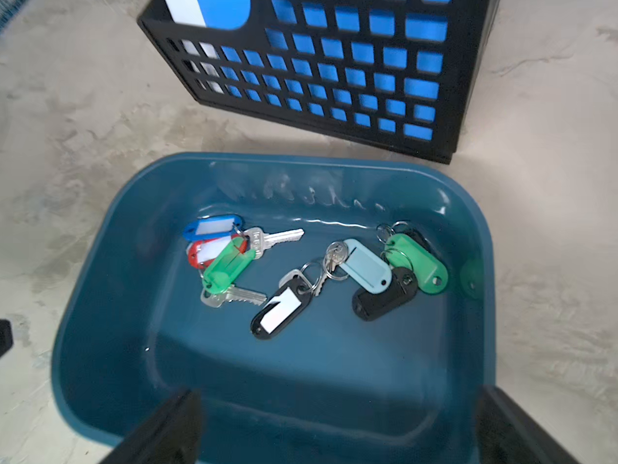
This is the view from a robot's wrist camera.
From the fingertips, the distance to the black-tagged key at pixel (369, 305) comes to 141 mm.
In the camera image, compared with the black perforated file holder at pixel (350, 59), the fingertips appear lower.
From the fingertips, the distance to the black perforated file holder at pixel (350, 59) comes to 192 mm.
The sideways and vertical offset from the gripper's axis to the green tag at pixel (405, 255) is 48 mm right and 38 mm down.
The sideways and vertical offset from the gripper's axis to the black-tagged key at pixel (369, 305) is 22 mm right and 67 mm down.
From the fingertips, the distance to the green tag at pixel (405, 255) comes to 151 mm.
